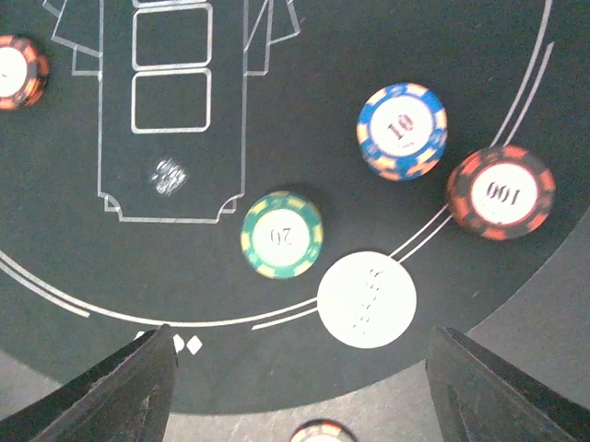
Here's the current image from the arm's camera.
[request] From the camera's view, which side of the gripper is the blue-white chip seen at x=402, y=120 on, left or right?
(A) right
(B) left
[reply] A
[request] If the hand sits mid-frame, which side of it, left or right, has more room to spare because of the blue-white chip seen at x=402, y=120?
(A) left
(B) right
[reply] A
